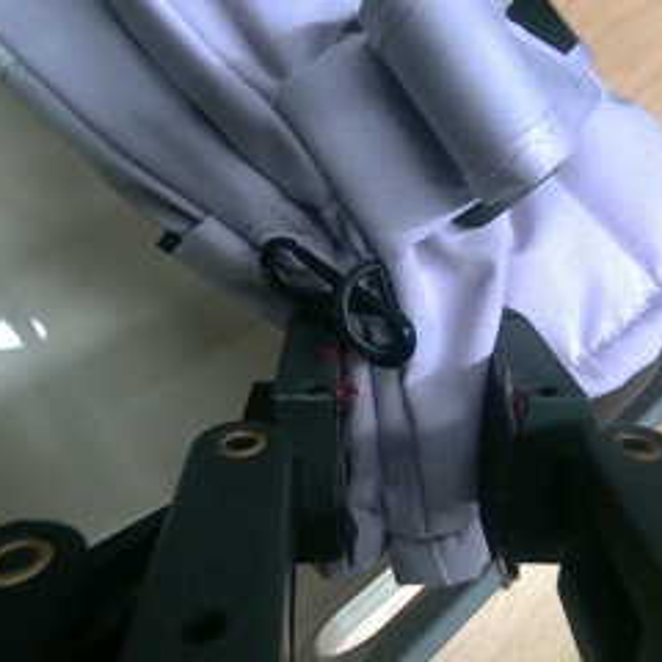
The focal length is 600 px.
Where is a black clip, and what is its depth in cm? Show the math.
Pixel: (346, 302)
Edge pixels: (276, 238), (415, 342)
Size in the image = sqrt((415 - 276)^2 + (342 - 238)^2) = 174 px
Physical size ≈ 2.6 cm
Distance = focal length * physical size / size in the image = 600 * 2.6 / 174 = 9.0 cm
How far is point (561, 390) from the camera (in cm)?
7.8
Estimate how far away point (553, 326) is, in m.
0.101
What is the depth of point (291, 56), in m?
0.090
